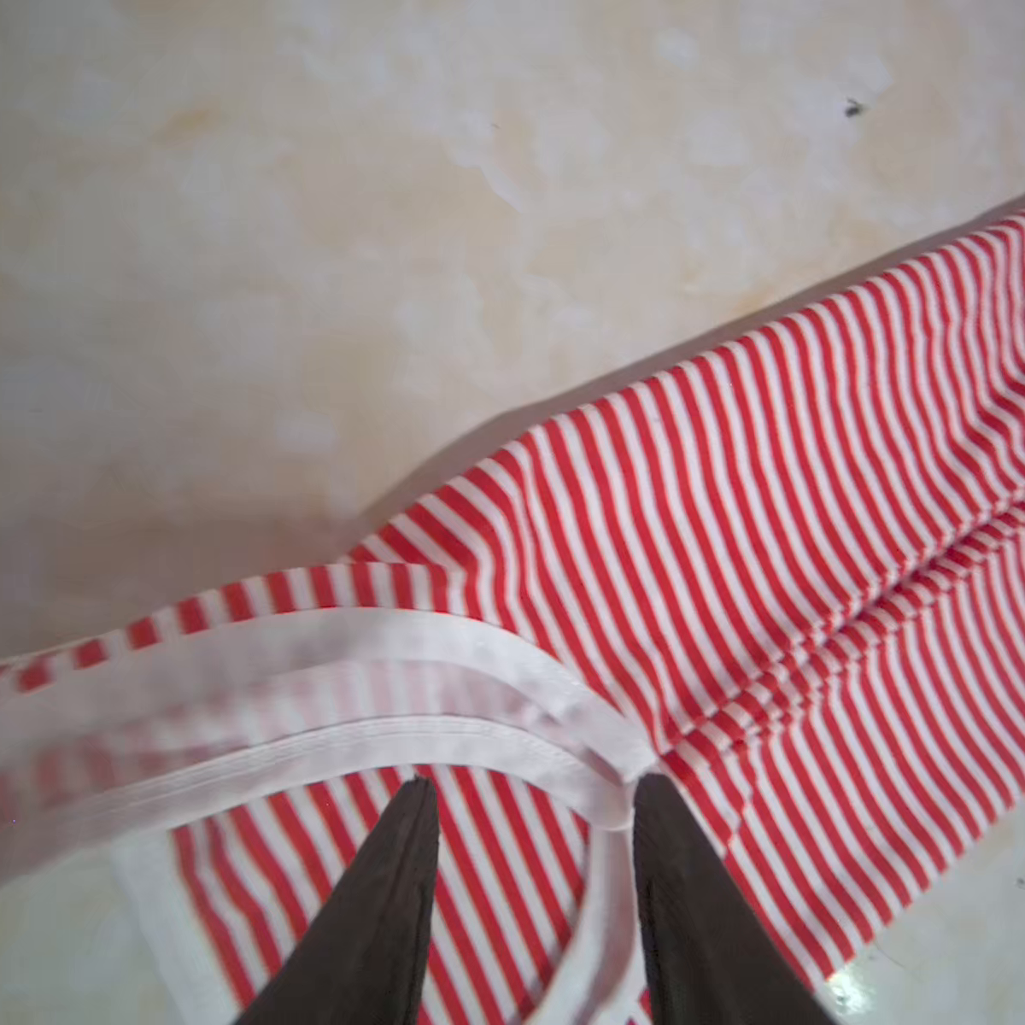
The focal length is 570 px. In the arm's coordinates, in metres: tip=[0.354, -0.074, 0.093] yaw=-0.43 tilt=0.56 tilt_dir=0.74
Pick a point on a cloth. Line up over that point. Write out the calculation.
Cloth: pixel (831, 571)
Going straight down, the gripper lands at: (463, 697)
Error right in the image ≈ 0.132 m
Error up in the image ≈ 0.032 m
Image right, in the arm's axes = (cos(yaw), sin(yaw)) = (cos(-0.43), sin(-0.43)) = (0.909, -0.417)
Image up, in the arm's axes = (-sin(yaw), cos(yaw)) = (0.417, 0.909)
Move = error right × image right + error up × image up = 0.132 × (0.909, -0.417) + 0.032 × (0.417, 0.909) = (0.133, -0.026) m
New position = tip + move = (0.354, -0.074) + (0.133, -0.026) = (0.487, -0.100) m
Distance to move = √(0.133² + (-0.026)²) = 0.136 m
Lined up to begin with (within 0.02 m)? 0.136 ≥ 0.02, so no
